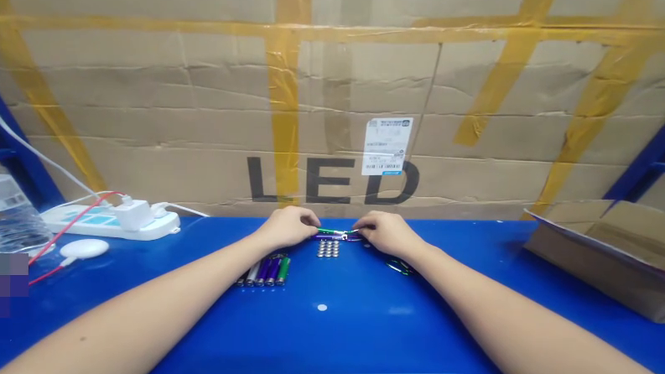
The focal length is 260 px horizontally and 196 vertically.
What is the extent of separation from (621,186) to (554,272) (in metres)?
0.34

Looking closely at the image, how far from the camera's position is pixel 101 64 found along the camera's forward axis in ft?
1.34

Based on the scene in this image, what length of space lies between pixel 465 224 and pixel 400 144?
271 mm

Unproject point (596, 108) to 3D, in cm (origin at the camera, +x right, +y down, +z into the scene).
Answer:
(43.0, -16.2, 50.5)

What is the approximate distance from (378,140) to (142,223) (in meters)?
0.45

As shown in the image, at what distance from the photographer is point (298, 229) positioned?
1.250 feet

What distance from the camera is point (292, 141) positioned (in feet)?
1.61

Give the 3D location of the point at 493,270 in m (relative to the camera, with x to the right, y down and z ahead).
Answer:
(0.244, 0.170, 0.398)

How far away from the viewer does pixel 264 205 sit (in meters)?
0.54

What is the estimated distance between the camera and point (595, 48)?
456mm

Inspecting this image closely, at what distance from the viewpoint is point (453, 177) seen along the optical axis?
0.55 meters

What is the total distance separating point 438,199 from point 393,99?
0.882 feet

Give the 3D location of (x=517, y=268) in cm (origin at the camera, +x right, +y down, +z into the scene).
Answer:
(28.5, 16.8, 40.8)

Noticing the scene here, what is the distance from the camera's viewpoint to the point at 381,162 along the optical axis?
20.37 inches

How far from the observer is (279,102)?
455 mm

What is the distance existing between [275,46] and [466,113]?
324 mm

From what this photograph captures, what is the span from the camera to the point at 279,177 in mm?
522

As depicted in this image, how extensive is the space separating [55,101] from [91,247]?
30.9cm

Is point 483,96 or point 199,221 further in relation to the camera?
point 199,221
